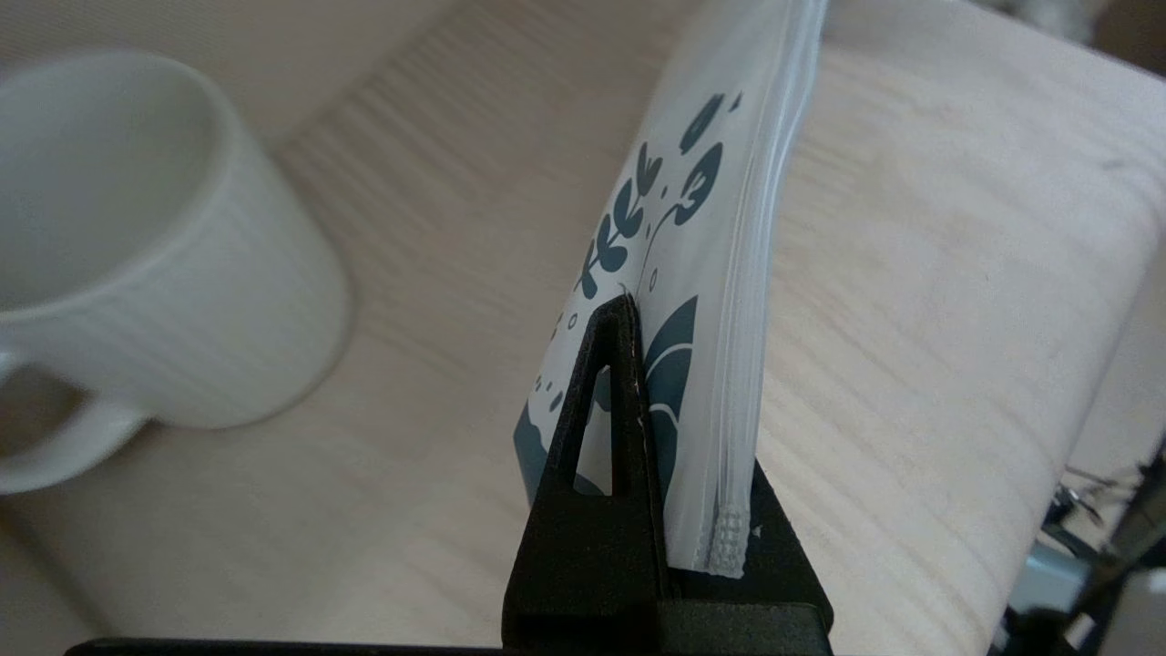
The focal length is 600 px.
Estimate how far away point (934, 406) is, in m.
0.225
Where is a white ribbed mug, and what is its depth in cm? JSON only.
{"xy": [176, 303], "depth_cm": 15.9}
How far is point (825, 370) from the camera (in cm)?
23.2
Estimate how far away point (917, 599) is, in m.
0.198
